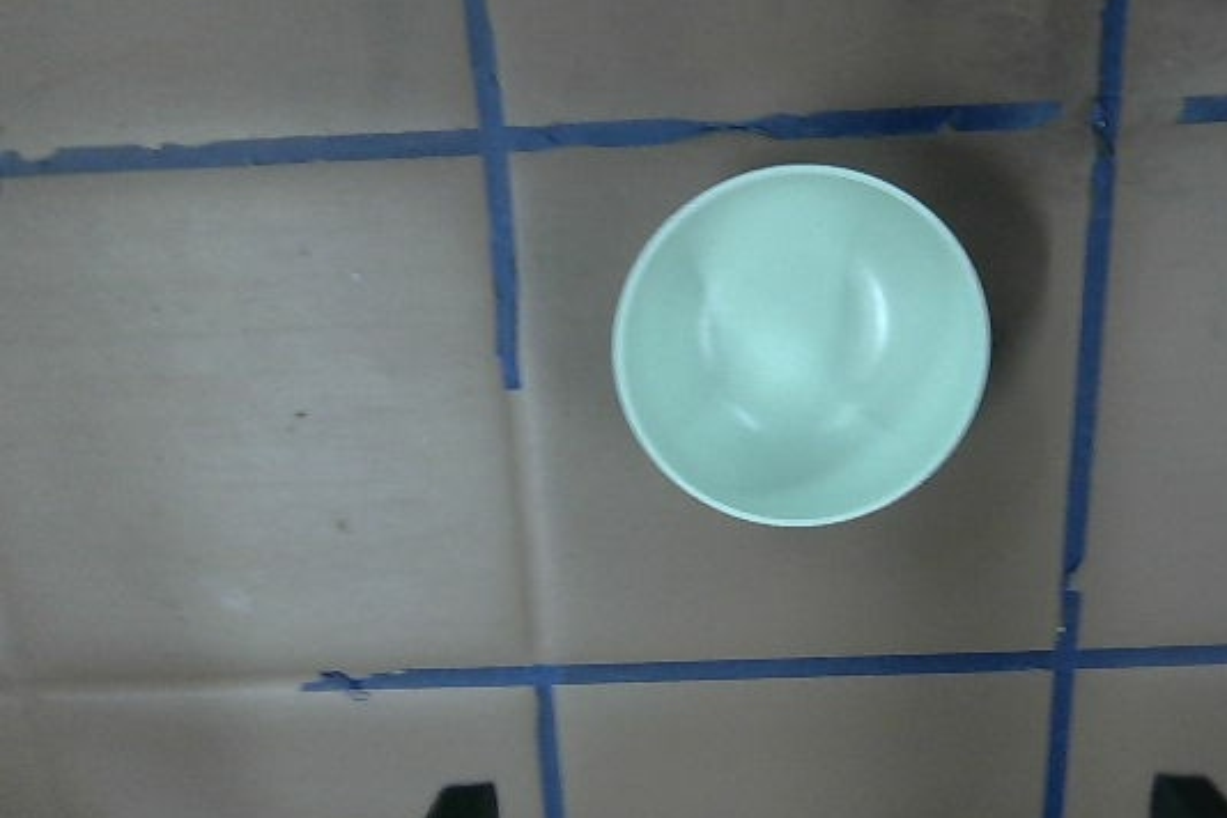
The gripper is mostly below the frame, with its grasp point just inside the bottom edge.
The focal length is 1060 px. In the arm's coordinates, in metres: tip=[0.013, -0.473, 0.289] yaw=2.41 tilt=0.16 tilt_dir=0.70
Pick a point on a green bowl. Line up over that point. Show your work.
Green bowl: at (805, 327)
Going straight down, the gripper lands at: (786, 386)
Gap right in the picture: about 0.008 m
Gap up in the picture: about 0.024 m
Picture right, in the arm's axes = (cos(yaw), sin(yaw)) = (cos(2.41), sin(2.41)) = (-0.744, 0.668)
Picture up, in the arm's axes = (-sin(yaw), cos(yaw)) = (-0.668, -0.744)
Move = gap right * picture right + gap up * picture up = 0.008 * (-0.744, 0.668) + 0.024 * (-0.668, -0.744) = (-0.022, -0.013) m
Goal = tip + move = (0.013, -0.473) + (-0.022, -0.013) = (-0.009, -0.486) m
Distance to move = sqrt((-0.022)^2 + (-0.013)^2) = 0.026 m
Lined up already (within 0.02 m)? 0.026 >= 0.02, so no
